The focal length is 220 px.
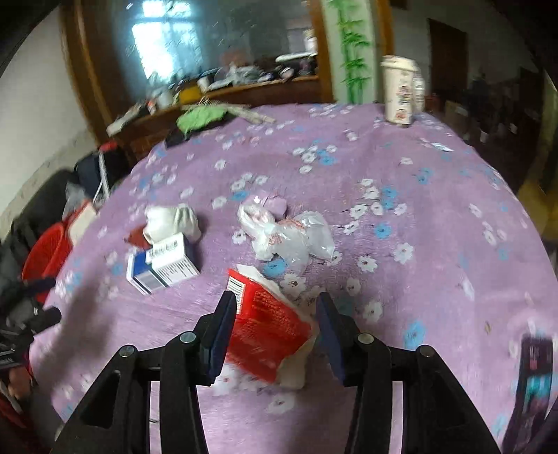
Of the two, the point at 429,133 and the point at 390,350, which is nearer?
the point at 390,350

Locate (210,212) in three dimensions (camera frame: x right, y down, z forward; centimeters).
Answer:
(-9.2, -4.1, 29.2)

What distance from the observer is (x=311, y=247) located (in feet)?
0.61

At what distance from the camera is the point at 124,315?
0.646ft

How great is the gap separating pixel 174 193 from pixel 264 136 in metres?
0.24

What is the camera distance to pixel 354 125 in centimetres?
43.6

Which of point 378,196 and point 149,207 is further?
point 149,207

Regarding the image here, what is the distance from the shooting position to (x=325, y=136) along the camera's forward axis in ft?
1.33

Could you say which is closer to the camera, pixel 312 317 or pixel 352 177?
pixel 312 317

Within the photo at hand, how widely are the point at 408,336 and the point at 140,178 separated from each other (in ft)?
1.90

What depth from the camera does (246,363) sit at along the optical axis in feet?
0.42

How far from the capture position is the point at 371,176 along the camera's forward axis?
28.6 centimetres

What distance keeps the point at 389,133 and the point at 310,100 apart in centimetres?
45.7

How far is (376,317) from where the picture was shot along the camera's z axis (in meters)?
0.16

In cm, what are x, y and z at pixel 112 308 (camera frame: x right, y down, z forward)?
(-20.9, 8.6, 20.5)

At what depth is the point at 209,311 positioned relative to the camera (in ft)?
0.62

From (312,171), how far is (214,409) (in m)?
0.33

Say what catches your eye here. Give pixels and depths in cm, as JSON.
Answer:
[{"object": "red packet", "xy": [266, 328], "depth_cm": 14.3}]
